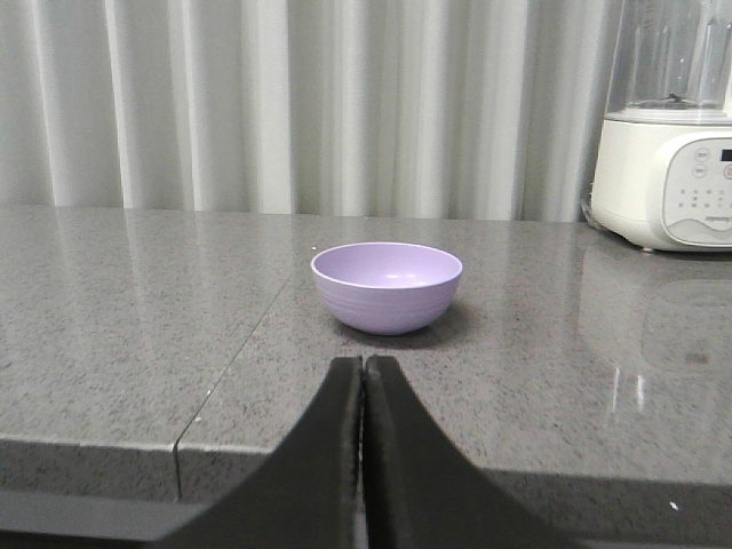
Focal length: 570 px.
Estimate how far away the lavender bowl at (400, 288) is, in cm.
46.7
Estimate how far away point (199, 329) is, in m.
0.495
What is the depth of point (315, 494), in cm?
6.9
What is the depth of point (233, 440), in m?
0.343
